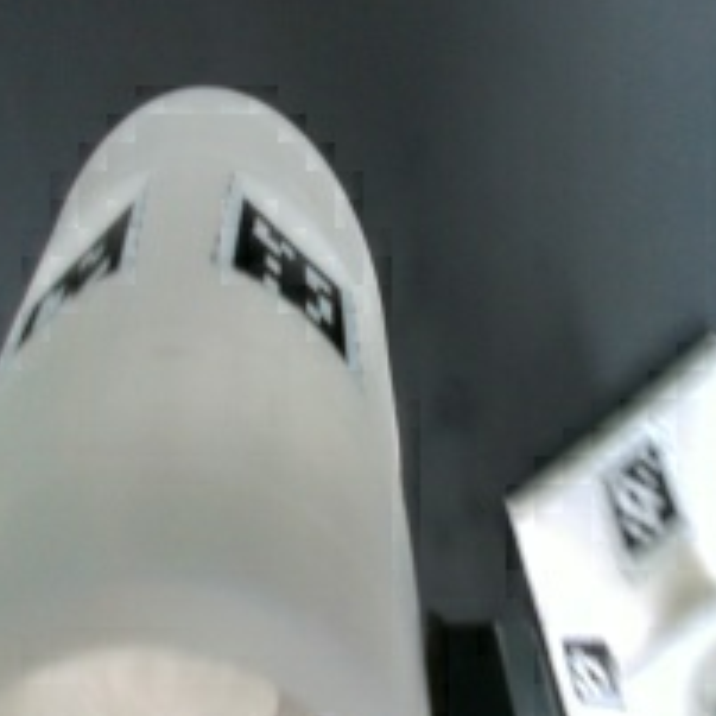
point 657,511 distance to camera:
209 mm.
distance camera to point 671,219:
206 mm.
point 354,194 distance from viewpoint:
209 mm.
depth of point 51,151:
210 mm.
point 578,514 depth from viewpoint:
214 mm.
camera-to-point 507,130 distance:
203 mm.
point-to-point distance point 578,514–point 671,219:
70 mm.
